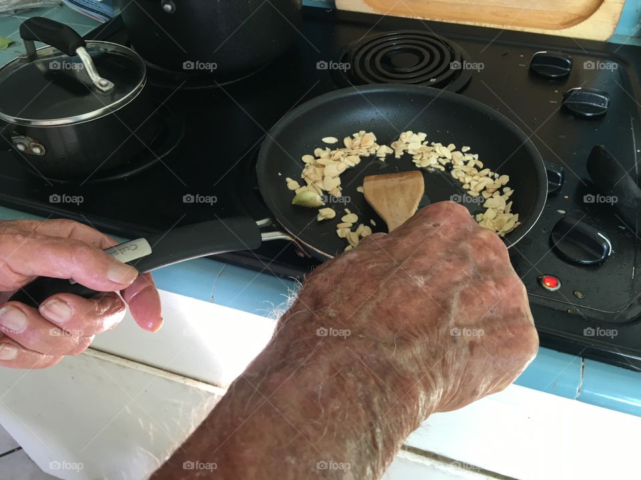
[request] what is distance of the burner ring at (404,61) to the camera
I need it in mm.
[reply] 947 millimeters
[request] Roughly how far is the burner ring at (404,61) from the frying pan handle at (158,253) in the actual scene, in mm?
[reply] 418 millimeters
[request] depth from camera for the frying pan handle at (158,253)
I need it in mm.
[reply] 674 millimeters
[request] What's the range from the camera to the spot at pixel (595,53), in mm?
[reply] 943 millimeters
